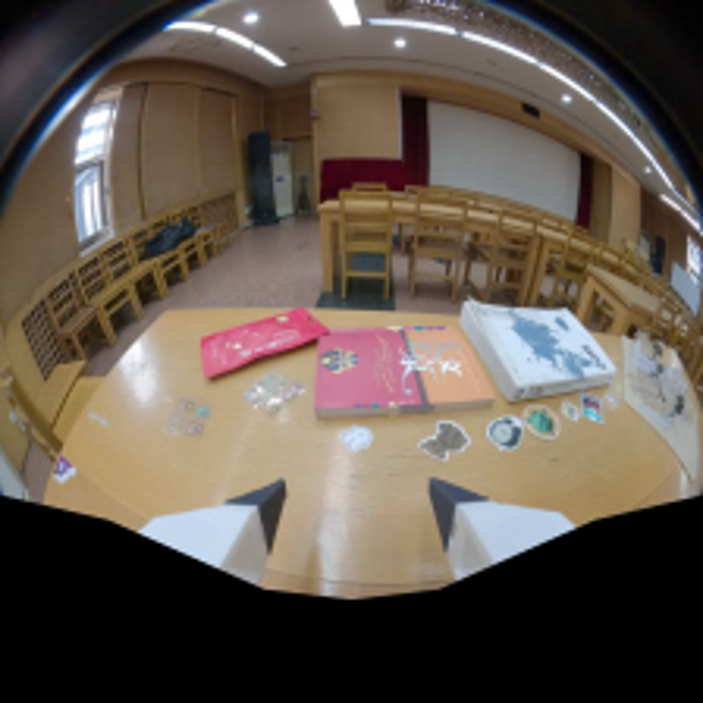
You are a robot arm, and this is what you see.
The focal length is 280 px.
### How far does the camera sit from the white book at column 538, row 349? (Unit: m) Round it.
0.37 metres or so.

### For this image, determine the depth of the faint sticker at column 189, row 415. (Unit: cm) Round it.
The depth is 31 centimetres.

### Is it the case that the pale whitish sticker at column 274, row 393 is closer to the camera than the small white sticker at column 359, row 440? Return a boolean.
False

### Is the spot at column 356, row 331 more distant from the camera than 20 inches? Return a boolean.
False

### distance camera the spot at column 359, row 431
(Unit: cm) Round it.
Close to 30 centimetres.

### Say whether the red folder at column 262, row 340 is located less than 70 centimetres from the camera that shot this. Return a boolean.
True

